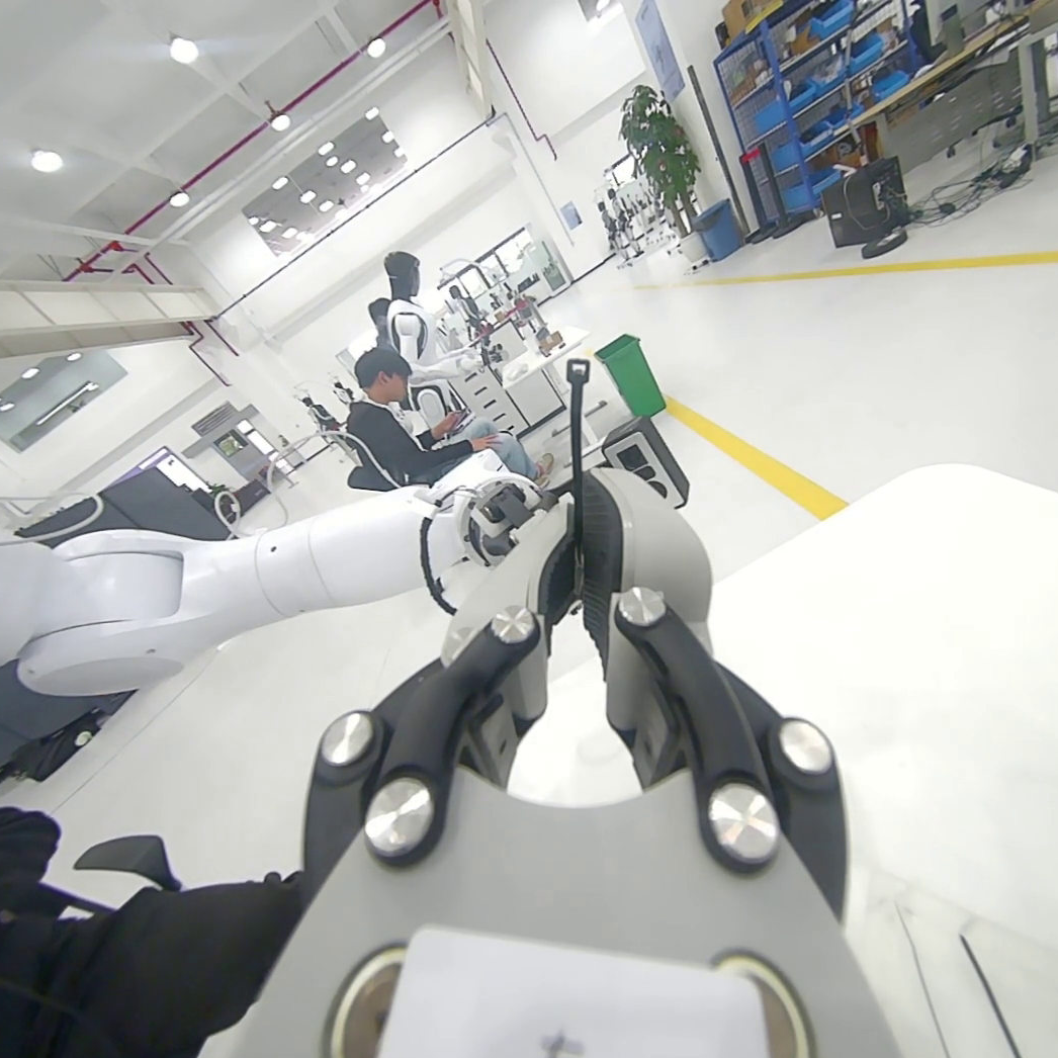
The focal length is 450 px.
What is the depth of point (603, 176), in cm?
539.0
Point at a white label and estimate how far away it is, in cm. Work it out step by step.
Location: (476, 999)
Endpoints: (395, 997), (759, 997)
Apparent span = 759 − 395 = 364 px
Physical span ≈ 3.5 cm
Depth = focal length × physical span ÷ apparent span = 450 × 3.5 ÷ 364 = 4.3 cm
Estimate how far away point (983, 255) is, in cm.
216.9
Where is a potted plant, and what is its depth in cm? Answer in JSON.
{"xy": [660, 150], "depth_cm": 439.2}
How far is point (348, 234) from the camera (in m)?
5.634
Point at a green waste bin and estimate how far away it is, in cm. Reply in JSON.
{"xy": [624, 361], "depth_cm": 255.8}
